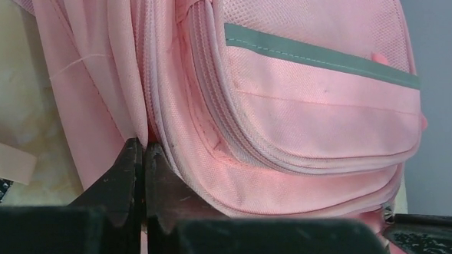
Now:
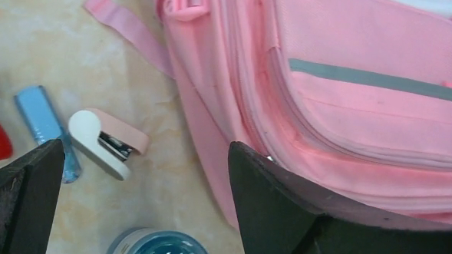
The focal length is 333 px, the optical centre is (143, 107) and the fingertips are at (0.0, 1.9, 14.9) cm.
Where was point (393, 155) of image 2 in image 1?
[336, 167]
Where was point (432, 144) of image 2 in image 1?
[370, 142]
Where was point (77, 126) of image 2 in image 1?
out of view
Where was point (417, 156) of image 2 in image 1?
[357, 163]
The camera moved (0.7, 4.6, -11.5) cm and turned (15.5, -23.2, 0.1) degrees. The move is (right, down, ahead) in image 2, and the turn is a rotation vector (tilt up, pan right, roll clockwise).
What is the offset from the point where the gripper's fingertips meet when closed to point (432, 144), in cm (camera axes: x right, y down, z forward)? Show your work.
Match in image 1: (370, 142)
Lens distortion: small
With the camera's turn undone = (370, 142) rotated by (-15.5, 23.2, -0.1) degrees = (712, 289)
Shift in x = 712 - 432 = 280 px
Pixels from centre = 712 - 143 = 569 px
Depth = (focal length · move right - pixels from centre · move ahead) / shift = (333 · 0.7 - 569 · (-11.5)) / 280 = (233.1 - (-6543.5)) / 280 = 6776.6 / 280 = 24.2 cm
Right of the camera ≈ 21.3 cm
Down from the camera ≈ 2.7 cm
From the fingertips = (right, down, depth) - fingertips = (21.3, 2.7, 24.2) - (0.0, 1.9, 14.9) = (21.3, 0.8, 9.3) cm
Between the fingers? no
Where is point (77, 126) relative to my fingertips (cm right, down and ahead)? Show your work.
Match in image 1: out of view, so can't triangulate
Estimated depth ≈ 25.9 cm
Right of the camera = (x - centre x) · depth / focal length = (77 - 143) · 25.9 / 333 = -5.1 cm
Down from the camera = (y - centre y) · depth / focal length = (126 - 107) · 25.9 / 333 = 1.5 cm
From the fingertips = (right, down, depth) - fingertips = (-5.1, 1.5, 25.9) - (0.0, 1.9, 14.9) = (-5.1, -0.4, 11.0) cm
Between the fingers? no
